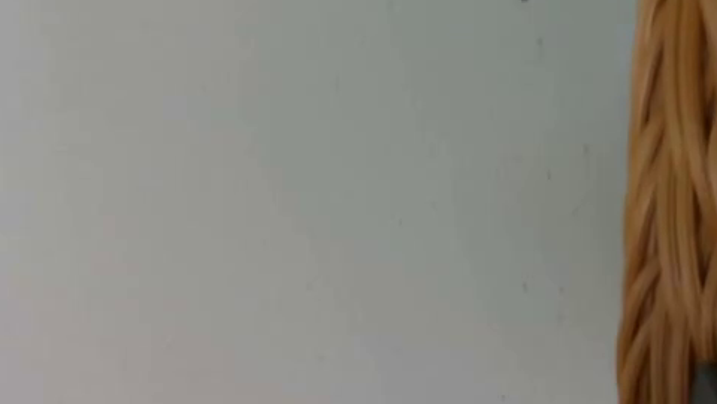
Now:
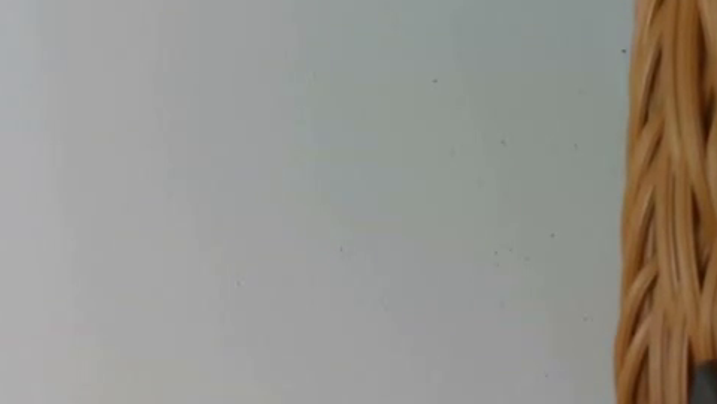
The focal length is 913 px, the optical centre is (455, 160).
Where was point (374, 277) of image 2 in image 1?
[164, 38]
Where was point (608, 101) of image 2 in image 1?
out of view
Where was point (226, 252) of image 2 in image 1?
out of view
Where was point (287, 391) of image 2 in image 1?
[73, 169]
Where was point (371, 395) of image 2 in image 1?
[174, 168]
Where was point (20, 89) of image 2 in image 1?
out of view
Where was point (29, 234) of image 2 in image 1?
out of view
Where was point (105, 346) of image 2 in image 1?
out of view
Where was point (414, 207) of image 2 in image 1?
out of view
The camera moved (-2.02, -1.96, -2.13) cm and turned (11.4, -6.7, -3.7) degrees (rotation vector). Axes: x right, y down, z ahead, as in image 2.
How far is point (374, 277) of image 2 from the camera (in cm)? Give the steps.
In image 1: (164, 38)
Lens distortion: small
Corrected for the turn = (164, 38) rotated by (-11.4, 6.7, 3.7) degrees = (282, 207)
Disparity in x = 282 - 374 = -92 px
Pixels from centre = 282 - 455 = -173 px
Depth = (focal length * move right - pixels from centre * move ahead) / disparity = (913 * (-2.02) - (-173) * (-2.13)) / (-92) = (-1844.26 - 368.49) / (-92) = -2212.75 / (-92) = 24.1 cm
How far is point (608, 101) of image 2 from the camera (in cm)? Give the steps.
In image 1: out of view, so can't triangulate
Depth ~ 27.5 cm
